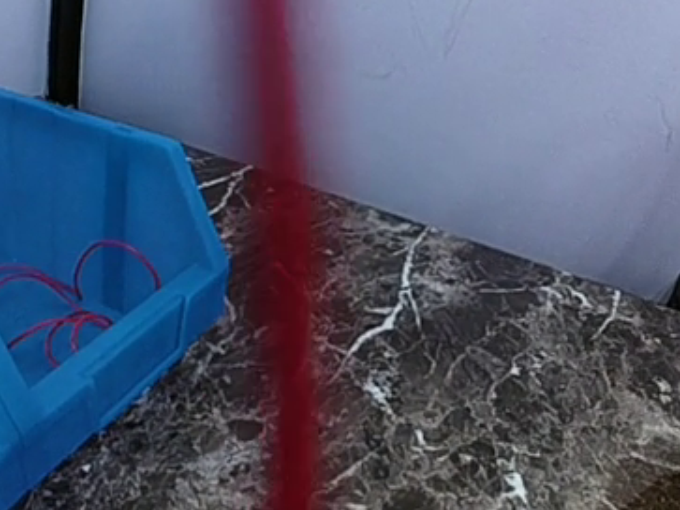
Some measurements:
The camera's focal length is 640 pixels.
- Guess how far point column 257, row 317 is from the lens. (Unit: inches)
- Around 15.1 in.
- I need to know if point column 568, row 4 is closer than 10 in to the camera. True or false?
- False.
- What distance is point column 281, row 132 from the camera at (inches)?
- I'd say 25.7 in.
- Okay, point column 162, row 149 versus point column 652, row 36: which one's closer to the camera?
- point column 162, row 149
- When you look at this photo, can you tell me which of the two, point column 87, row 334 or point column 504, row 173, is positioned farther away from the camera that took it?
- I think point column 504, row 173.
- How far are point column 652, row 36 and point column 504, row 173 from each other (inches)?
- Just about 7.2 in.
